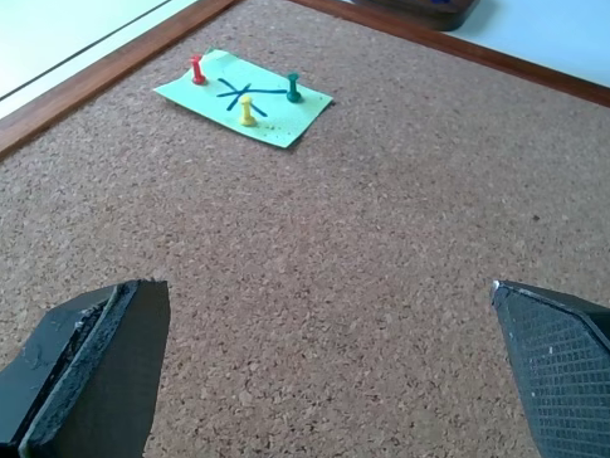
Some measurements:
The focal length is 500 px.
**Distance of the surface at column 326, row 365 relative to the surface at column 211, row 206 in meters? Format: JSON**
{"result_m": 0.082}

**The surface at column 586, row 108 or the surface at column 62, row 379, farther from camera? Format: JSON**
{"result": "surface at column 586, row 108"}

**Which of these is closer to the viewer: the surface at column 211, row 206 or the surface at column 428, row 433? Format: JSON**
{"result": "surface at column 428, row 433"}

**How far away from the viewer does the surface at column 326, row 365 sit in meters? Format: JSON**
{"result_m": 0.158}

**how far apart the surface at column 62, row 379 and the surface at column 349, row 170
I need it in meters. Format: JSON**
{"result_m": 0.180}

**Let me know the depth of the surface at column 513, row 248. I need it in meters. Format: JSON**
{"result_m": 0.205}

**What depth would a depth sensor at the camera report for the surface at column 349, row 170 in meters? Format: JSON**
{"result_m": 0.227}

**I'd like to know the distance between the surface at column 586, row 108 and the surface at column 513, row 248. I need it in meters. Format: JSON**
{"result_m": 0.134}

